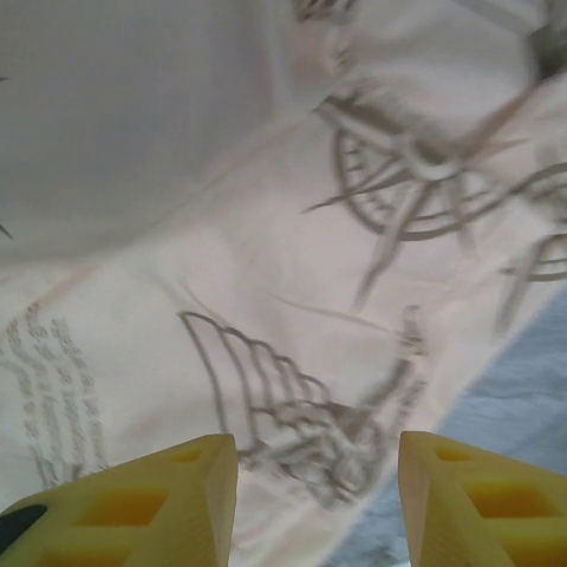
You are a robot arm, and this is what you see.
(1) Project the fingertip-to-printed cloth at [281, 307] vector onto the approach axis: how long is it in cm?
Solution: 9.2cm
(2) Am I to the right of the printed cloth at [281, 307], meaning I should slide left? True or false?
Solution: True
